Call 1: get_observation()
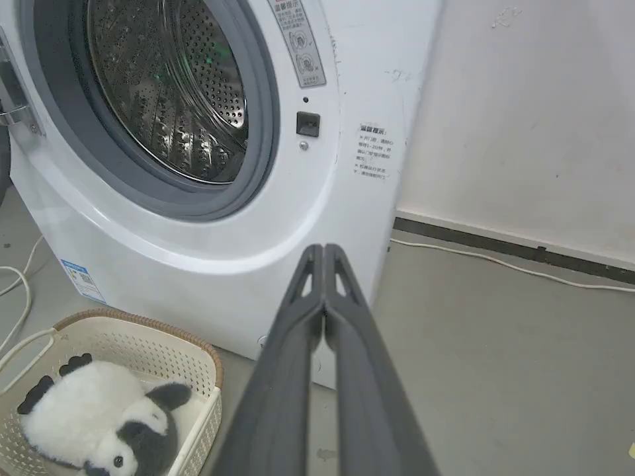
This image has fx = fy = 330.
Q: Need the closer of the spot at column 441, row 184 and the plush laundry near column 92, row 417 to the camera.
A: the plush laundry near column 92, row 417
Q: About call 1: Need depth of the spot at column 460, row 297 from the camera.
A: 77.0 centimeters
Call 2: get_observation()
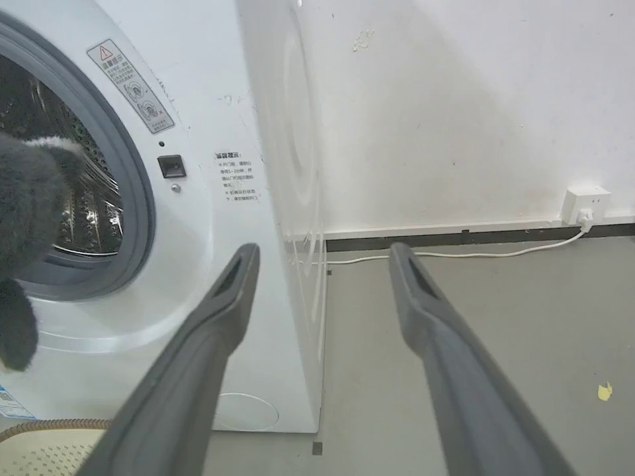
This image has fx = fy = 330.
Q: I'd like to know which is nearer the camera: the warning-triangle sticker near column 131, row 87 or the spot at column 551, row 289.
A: the warning-triangle sticker near column 131, row 87
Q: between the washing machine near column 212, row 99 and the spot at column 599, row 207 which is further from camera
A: the spot at column 599, row 207
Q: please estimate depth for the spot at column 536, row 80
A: 69.0 centimeters
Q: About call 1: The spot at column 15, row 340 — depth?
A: 63.6 centimeters
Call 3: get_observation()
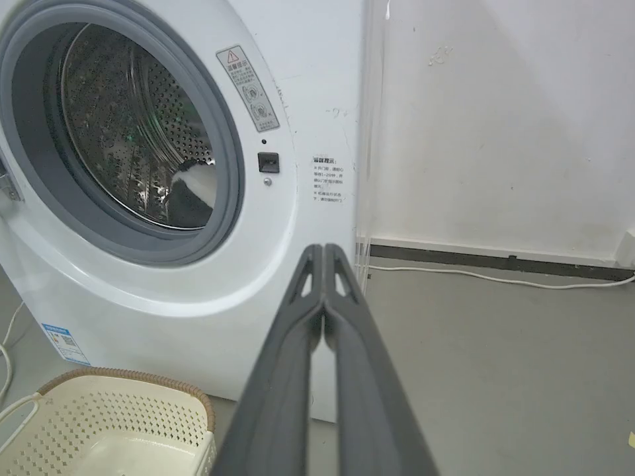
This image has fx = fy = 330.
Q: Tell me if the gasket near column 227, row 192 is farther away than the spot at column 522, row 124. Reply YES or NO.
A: NO
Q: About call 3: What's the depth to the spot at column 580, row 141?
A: 70.4 centimeters
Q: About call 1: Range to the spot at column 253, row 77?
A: 29.4 centimeters
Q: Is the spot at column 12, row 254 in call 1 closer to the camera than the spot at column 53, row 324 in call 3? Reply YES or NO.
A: NO
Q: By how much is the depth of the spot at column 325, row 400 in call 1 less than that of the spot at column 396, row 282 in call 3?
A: 31.3 centimeters
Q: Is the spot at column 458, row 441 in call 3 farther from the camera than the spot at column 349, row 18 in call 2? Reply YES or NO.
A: NO
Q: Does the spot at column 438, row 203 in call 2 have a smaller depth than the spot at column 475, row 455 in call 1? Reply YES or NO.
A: NO
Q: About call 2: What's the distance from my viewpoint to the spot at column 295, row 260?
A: 38.3 centimeters
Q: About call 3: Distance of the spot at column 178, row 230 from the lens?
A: 53.3 centimeters
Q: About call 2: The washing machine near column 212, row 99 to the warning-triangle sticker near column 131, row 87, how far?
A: 7.9 centimeters
